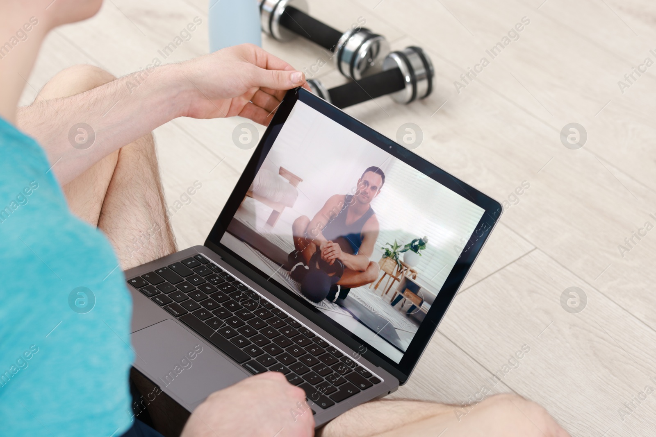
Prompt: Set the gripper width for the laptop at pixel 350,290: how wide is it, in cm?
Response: 27.4

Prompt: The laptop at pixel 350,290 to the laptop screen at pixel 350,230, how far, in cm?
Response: 6.1

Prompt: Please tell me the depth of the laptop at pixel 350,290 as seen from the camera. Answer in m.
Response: 0.972

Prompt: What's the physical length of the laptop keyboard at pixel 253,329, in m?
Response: 0.243

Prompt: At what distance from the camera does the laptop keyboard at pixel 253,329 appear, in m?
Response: 0.969

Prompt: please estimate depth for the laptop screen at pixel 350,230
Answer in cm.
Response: 97.4

